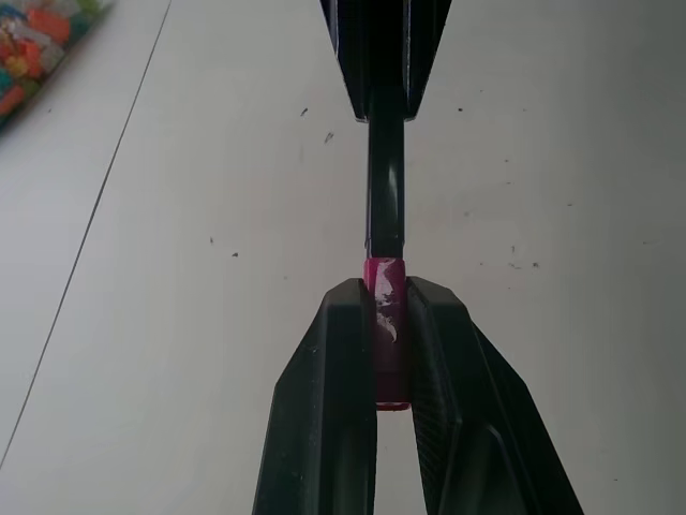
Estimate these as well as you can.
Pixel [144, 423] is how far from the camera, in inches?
6.8
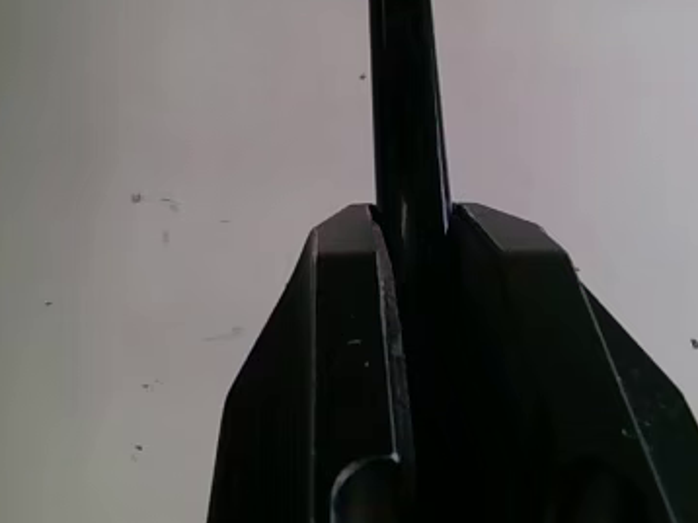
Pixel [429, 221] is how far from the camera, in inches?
3.6
